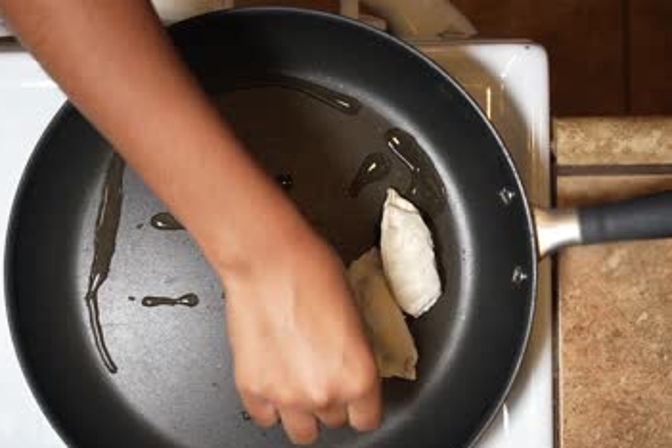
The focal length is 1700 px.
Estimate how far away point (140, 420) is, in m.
1.07
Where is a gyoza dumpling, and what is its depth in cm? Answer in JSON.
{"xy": [408, 255], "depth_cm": 102.1}
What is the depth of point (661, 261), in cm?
104.0
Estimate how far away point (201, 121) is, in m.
0.82
